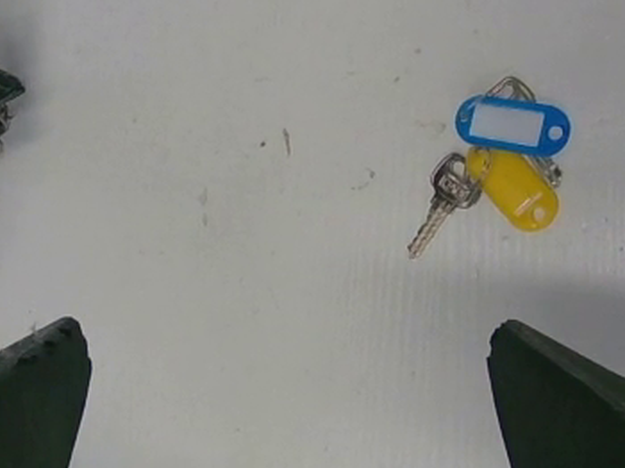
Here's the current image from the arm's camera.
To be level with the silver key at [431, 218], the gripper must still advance 13.6 cm.
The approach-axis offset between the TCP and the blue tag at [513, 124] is 14.9 cm.
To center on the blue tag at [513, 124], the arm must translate right.
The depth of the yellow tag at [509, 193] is 30.1 cm.
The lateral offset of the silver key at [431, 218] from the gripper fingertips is 6.5 cm to the right.
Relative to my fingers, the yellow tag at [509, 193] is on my right.
